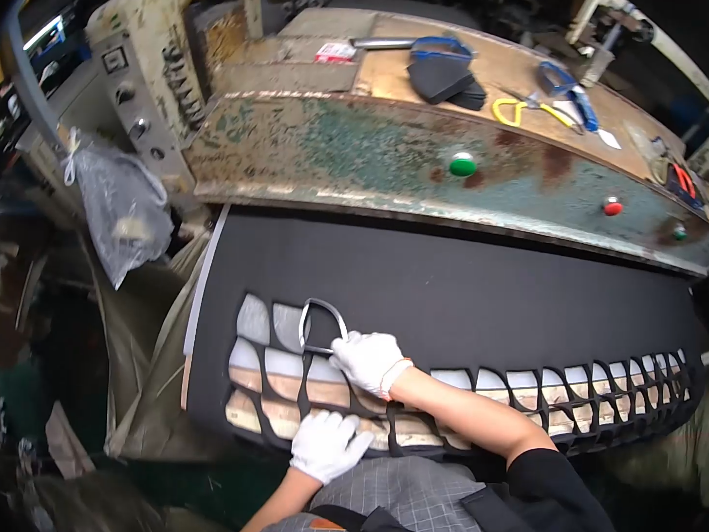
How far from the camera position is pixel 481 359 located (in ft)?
1.593

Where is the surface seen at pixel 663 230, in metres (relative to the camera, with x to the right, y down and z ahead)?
(0.759, -0.095, 0.436)

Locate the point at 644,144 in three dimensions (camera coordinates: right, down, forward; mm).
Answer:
(697, -312, 421)

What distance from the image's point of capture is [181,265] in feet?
2.109

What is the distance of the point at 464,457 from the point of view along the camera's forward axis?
0.433 m

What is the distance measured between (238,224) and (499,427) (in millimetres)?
584

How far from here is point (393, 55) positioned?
0.434 metres

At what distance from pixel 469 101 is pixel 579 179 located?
24.0 centimetres

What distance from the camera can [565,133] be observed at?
38.5 cm

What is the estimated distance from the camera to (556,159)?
36.9 cm

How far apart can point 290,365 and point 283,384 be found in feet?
0.131

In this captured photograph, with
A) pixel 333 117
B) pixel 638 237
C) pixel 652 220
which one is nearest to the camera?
pixel 333 117

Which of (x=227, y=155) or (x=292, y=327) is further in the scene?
(x=292, y=327)

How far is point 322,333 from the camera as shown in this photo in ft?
1.609

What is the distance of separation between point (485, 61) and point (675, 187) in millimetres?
524

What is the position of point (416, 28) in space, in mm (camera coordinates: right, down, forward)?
(117, -540, 508)

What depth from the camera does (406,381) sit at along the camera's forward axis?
404 millimetres

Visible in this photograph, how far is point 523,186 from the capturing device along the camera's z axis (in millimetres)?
439

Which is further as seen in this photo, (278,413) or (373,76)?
(278,413)

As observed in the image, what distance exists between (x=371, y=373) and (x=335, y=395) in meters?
0.137

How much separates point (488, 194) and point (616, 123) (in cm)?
44.1

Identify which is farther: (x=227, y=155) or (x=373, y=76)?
(x=227, y=155)

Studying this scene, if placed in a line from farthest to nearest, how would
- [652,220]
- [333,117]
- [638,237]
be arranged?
1. [638,237]
2. [652,220]
3. [333,117]
